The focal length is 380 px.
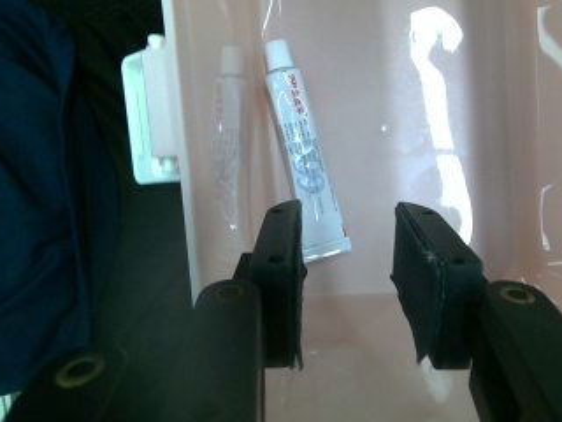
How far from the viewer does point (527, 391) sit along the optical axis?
0.160 feet

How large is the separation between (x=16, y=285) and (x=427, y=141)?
1.004 feet

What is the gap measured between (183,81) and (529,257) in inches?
8.72

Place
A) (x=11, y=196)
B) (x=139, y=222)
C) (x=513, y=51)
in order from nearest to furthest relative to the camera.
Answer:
(x=513, y=51)
(x=11, y=196)
(x=139, y=222)

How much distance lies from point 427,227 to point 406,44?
0.588 ft

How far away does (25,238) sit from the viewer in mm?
288

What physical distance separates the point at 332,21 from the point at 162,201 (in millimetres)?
188

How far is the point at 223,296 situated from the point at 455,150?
20.0 cm

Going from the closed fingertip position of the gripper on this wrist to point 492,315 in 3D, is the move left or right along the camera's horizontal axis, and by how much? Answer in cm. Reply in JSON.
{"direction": "right", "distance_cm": 1.7}

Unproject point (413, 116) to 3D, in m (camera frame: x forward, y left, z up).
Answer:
(0.228, -0.082, 0.058)

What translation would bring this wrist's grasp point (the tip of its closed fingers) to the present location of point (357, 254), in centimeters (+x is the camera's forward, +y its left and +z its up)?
(12.9, -3.0, -2.1)

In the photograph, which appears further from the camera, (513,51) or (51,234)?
(51,234)

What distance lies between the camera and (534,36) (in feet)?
0.68

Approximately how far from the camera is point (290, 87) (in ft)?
0.73

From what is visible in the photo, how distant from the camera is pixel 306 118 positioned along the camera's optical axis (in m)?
0.22

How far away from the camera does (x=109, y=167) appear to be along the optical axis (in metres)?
0.32

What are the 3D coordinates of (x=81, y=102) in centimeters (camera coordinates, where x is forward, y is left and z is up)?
(30.9, 15.3, 8.4)

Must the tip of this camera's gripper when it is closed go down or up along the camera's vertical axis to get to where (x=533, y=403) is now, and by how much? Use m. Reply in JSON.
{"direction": "down", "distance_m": 0.019}

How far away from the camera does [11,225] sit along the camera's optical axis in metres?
0.28

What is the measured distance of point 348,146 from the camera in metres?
0.23

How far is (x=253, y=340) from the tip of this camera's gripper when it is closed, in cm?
5.8

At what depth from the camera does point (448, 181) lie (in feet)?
0.74

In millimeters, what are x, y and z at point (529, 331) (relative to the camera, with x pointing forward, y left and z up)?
(56, -39, -19)

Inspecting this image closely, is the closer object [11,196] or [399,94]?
[399,94]

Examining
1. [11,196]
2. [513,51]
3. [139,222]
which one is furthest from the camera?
[139,222]

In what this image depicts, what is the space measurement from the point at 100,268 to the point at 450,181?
0.877ft

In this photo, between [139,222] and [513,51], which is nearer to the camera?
[513,51]
